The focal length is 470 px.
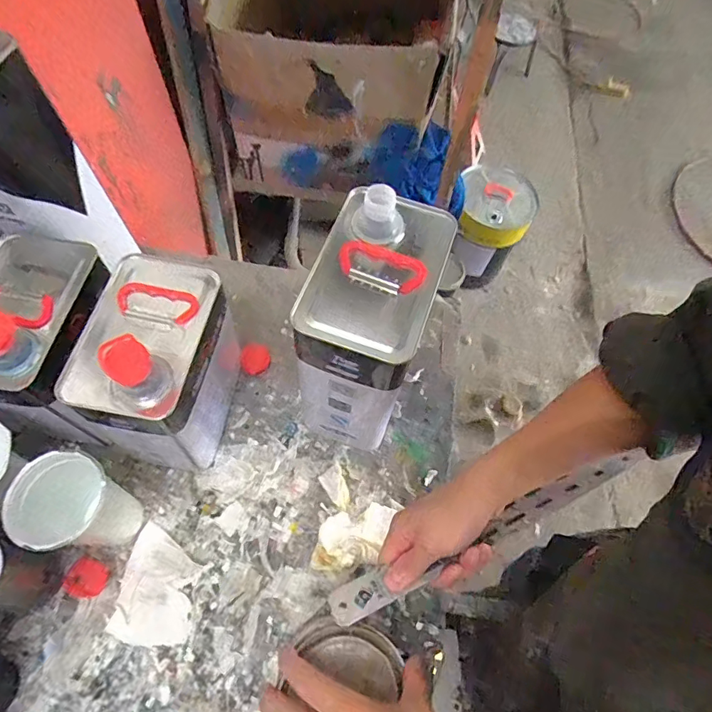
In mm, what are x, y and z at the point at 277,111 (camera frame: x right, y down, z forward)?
(-135, -424, 812)

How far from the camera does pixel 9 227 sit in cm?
48.7

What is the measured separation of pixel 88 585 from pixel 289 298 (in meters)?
0.430

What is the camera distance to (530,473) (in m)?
0.399

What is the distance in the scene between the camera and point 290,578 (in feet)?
1.706

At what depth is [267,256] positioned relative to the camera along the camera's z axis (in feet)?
4.888

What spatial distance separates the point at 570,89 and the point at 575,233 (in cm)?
70.0

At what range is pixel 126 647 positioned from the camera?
1.594ft

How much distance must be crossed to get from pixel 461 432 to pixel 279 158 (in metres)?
0.734

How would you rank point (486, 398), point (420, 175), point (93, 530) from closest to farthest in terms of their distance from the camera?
point (93, 530) → point (420, 175) → point (486, 398)

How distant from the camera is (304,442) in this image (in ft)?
1.947

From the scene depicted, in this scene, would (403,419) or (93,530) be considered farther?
(403,419)

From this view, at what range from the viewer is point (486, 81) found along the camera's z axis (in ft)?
7.199

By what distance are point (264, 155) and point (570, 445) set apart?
78.3cm

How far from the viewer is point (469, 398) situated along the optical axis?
118.2cm

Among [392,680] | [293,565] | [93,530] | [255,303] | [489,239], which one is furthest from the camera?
[489,239]

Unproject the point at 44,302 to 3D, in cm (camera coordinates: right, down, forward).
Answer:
(-30.4, -5.2, 45.7)

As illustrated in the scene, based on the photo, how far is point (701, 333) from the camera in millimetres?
350

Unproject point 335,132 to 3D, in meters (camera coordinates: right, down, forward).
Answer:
(-0.038, -0.399, 0.837)

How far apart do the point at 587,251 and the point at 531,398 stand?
27.69 inches

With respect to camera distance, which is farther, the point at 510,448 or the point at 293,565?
the point at 293,565

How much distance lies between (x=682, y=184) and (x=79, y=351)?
2.337m

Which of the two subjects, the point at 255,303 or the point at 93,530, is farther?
the point at 255,303
